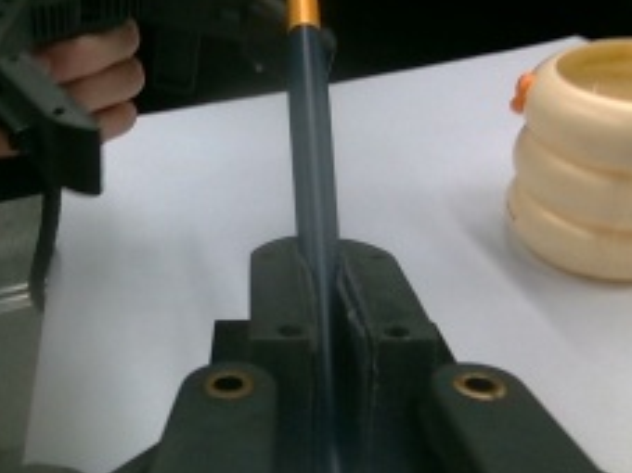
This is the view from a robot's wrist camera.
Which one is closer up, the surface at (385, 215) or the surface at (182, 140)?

The surface at (385, 215).

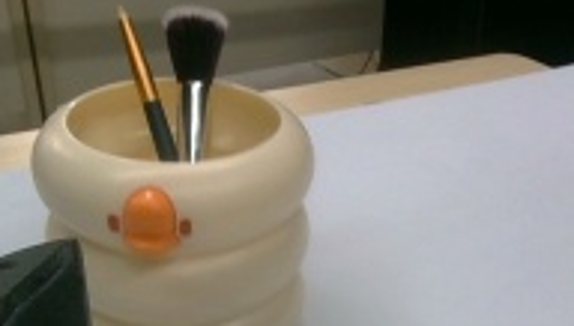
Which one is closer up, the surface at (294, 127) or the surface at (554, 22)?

The surface at (294, 127).

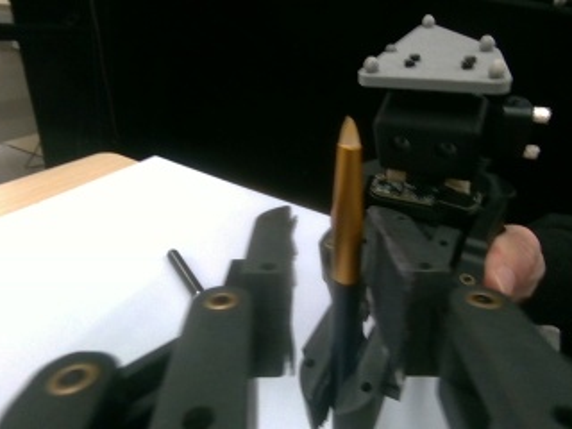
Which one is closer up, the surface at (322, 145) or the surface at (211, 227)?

The surface at (211, 227).

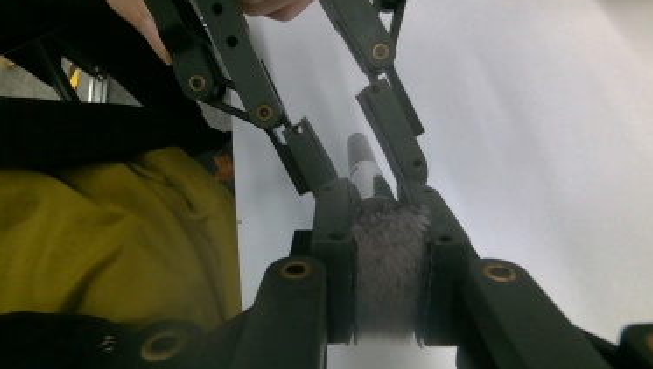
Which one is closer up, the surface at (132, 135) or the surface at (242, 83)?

The surface at (242, 83).

